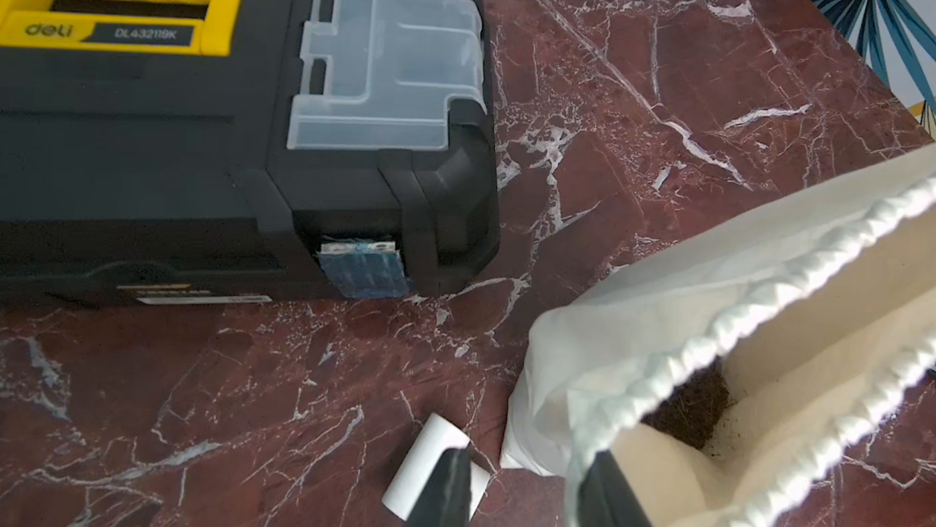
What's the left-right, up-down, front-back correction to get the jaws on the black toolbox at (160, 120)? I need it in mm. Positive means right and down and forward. -178, -24, 153
